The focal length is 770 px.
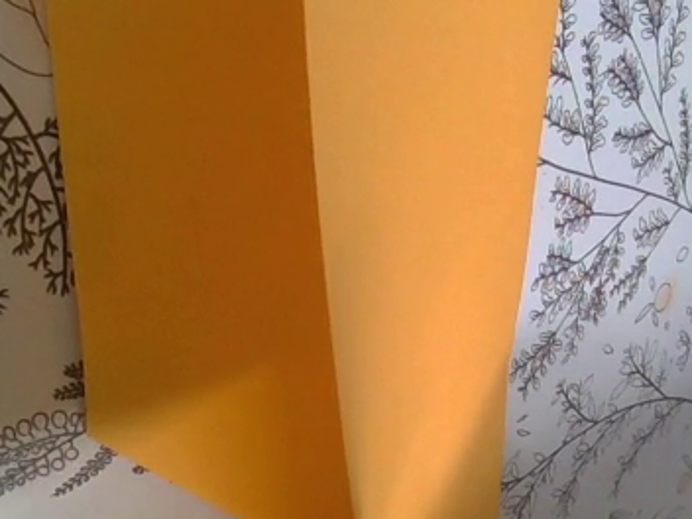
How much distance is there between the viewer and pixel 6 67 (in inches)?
3.61

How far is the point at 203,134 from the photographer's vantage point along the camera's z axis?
0.10 metres

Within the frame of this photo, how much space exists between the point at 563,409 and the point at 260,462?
11.3 cm

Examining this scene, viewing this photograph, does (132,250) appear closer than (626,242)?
Yes

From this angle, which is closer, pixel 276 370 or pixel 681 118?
pixel 276 370

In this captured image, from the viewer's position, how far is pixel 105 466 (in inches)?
4.40

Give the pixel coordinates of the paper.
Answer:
(303,209)

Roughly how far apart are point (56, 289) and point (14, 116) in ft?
0.07

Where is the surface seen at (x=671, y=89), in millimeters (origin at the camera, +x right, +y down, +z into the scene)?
(81, -42, 194)

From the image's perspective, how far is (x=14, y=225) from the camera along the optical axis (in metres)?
0.10

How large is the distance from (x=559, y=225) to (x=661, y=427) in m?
0.10

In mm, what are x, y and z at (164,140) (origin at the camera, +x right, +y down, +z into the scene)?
(-23, -15, 98)

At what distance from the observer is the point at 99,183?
0.10 meters

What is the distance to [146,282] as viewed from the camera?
4.03 inches

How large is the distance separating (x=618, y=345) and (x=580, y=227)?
0.148 ft

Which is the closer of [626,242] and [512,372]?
[512,372]

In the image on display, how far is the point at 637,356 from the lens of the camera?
0.22 metres

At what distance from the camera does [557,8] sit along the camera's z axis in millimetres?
156
